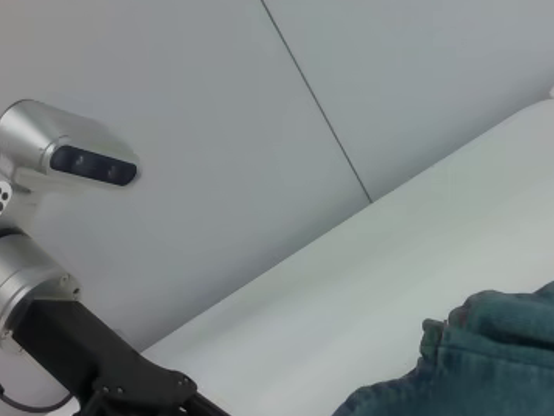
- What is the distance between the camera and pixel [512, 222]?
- I'd estimate 68.5 cm.
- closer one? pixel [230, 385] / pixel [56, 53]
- It's pixel [230, 385].
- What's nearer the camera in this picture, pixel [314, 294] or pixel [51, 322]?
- The nearer one is pixel [51, 322].
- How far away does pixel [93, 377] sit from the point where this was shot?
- It's about 51.4 cm away.
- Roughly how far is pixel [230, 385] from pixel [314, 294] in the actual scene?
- Roughly 11.4 cm.
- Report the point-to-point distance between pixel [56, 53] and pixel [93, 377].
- I'd say 36.8 cm.
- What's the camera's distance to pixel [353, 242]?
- The depth is 82.2 cm.
